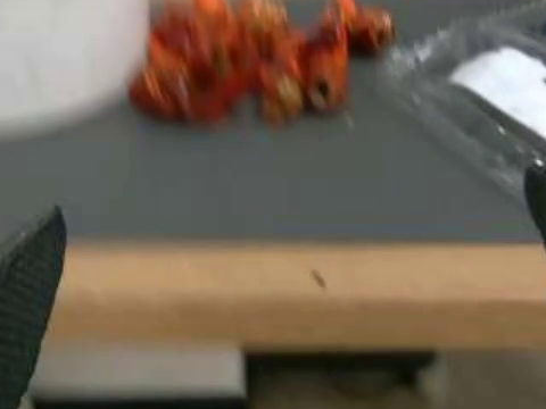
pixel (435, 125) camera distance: 0.360 metres
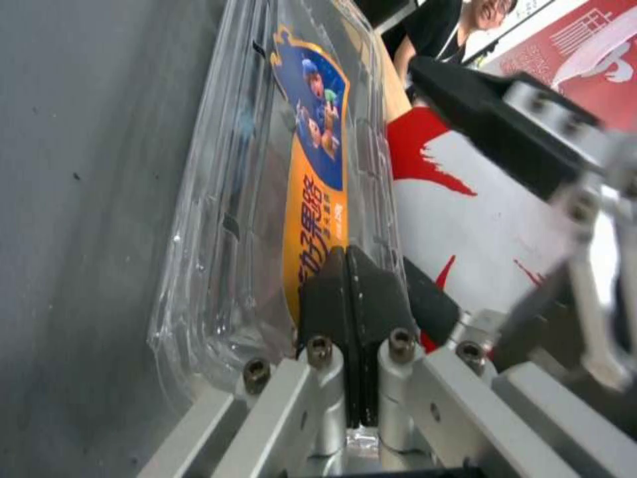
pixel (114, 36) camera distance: 0.113 metres
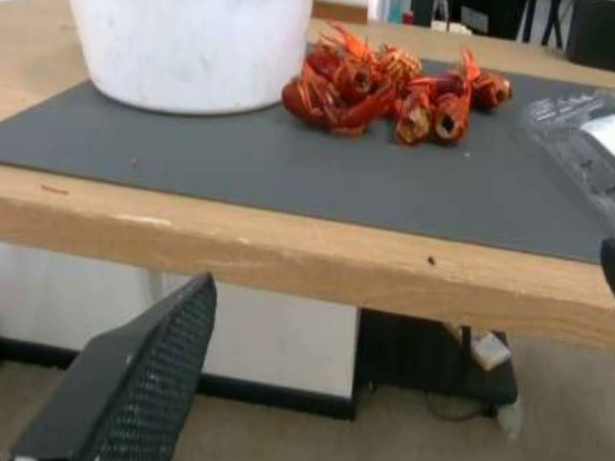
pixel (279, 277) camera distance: 0.253 metres
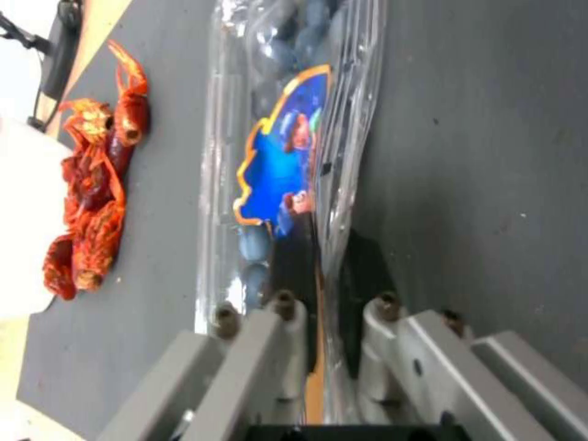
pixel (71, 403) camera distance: 0.320 metres
